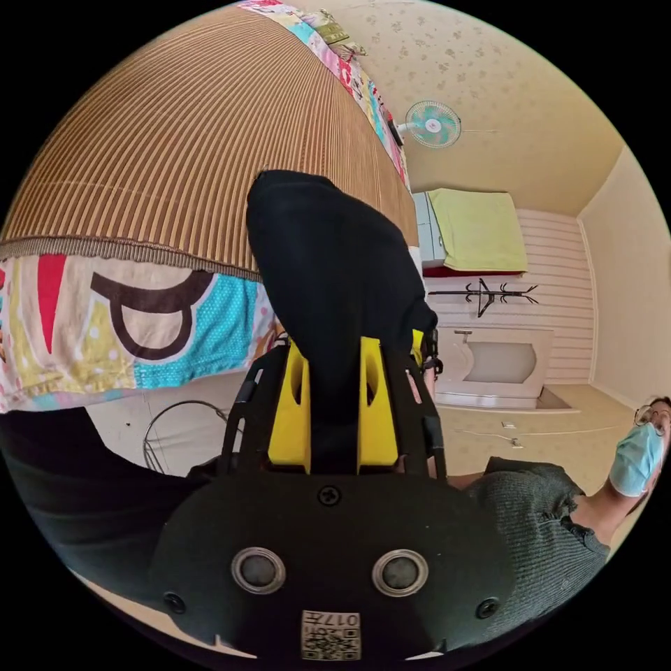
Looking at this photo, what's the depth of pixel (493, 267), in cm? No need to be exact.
191 centimeters

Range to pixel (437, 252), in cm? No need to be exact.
210 centimeters

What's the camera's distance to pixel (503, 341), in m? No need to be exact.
2.17 meters

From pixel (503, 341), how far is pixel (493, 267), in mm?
1027 millimeters

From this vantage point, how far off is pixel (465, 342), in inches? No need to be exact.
98 inches

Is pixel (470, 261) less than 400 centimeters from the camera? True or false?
true

